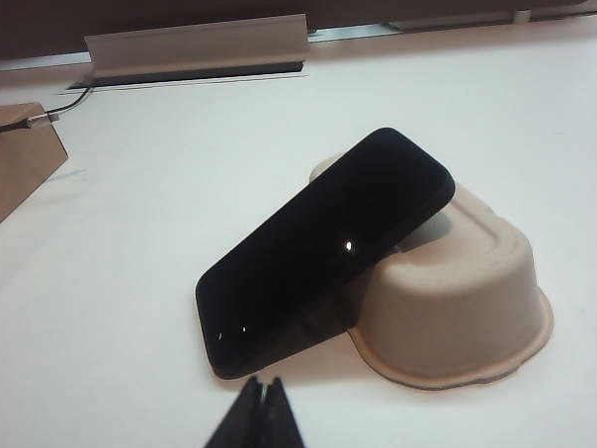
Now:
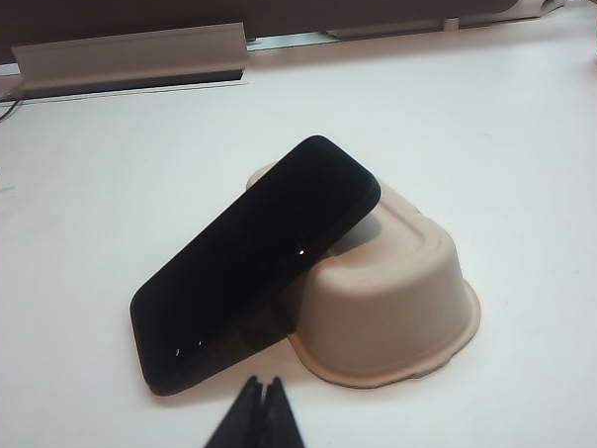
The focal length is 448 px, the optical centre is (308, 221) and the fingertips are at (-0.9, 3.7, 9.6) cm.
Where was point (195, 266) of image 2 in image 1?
[259, 256]
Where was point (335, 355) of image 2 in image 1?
[398, 354]
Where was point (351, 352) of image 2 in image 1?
[415, 352]
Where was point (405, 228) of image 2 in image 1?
[478, 228]
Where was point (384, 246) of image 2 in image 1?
[455, 245]
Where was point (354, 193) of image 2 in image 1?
[426, 187]
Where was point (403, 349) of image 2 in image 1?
[471, 353]
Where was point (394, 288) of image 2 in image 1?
[465, 289]
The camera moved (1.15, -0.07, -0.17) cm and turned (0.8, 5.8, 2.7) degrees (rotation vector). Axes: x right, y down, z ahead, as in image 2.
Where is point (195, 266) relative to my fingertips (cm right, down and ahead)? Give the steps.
In image 1: (259, 256)
Lens distortion: small
With the camera's turn undone = (259, 256) rotated by (-0.8, -5.8, -2.7) degrees = (214, 266)
Disparity in x = 214 - 195 = 19 px
Pixels from centre = 214 - 308 = -94 px
Depth = (focal length * move right - pixels from centre * move ahead) / disparity = (448 * 1.15 - (-94) * (-0.17)) / 19 = (515.2 - 15.98) / 19 = 499.22 / 19 = 26.3 cm
Right of the camera = (x - centre x) * depth / focal length = (195 - 308) * 26.3 / 448 = -6.6 cm
Down from the camera = (y - centre y) * depth / focal length = (266 - 221) * 26.3 / 448 = 2.6 cm
From the fingertips = (right, down, depth) - fingertips = (-6.6, 2.6, 26.3) - (-0.9, 3.7, 9.6) = (-5.7, -1.1, 16.7) cm
Is that point where the fingertips would close? no
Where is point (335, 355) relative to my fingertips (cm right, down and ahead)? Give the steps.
In image 1: (398, 354)
Lens distortion: small
With the camera's turn undone = (398, 354) rotated by (-0.8, -5.8, -2.7) degrees = (358, 355)
Disparity in x = 358 - 335 = 23 px
Pixels from centre = 358 - 308 = 50 px
Depth = (focal length * move right - pixels from centre * move ahead) / disparity = (448 * 1.15 - 50 * (-0.17)) / 23 = (515.2 - (-8.5)) / 23 = 523.7 / 23 = 22.8 cm
Right of the camera = (x - centre x) * depth / focal length = (335 - 308) * 22.8 / 448 = 1.4 cm
Down from the camera = (y - centre y) * depth / focal length = (355 - 221) * 22.8 / 448 = 6.8 cm
From the fingertips = (right, down, depth) - fingertips = (1.4, 6.8, 22.8) - (-0.9, 3.7, 9.6) = (2.3, 3.1, 13.2) cm
Is that point where the fingertips would close? no
